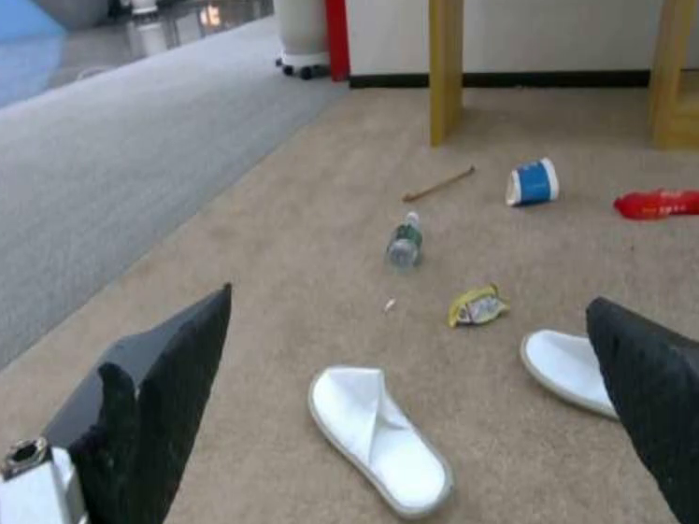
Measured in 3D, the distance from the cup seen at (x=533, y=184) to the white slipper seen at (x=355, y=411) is 676 millimeters.
